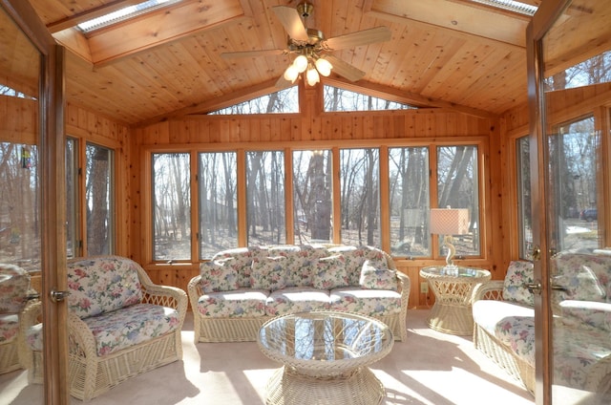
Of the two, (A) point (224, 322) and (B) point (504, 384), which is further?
(A) point (224, 322)

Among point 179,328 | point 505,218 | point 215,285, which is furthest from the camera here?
point 505,218

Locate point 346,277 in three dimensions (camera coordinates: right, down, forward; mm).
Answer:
(438, 810, 3736)

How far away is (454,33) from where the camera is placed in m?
2.85

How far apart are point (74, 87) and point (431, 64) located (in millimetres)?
3509

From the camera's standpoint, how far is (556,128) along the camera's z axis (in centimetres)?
142

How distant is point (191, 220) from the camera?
4.50 metres

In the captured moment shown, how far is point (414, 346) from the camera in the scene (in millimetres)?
3205

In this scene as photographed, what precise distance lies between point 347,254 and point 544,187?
2.56 m

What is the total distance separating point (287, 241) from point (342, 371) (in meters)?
2.54

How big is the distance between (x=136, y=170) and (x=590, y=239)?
15.2 ft

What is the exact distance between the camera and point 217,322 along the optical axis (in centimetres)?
335

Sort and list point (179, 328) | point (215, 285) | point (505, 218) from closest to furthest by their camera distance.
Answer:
point (179, 328)
point (215, 285)
point (505, 218)

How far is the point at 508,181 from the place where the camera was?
13.8ft

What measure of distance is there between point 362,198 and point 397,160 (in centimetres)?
66

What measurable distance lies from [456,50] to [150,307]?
3.62m

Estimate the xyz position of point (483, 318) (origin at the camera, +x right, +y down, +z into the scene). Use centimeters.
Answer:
(146, 95, 284)

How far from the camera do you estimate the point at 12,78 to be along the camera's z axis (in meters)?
1.24

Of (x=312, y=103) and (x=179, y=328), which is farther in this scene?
(x=312, y=103)

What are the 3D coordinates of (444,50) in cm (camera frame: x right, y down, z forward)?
(130, -143, 325)

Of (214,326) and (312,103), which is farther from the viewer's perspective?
(312,103)

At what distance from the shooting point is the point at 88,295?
2818 mm

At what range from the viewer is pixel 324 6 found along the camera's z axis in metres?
3.05
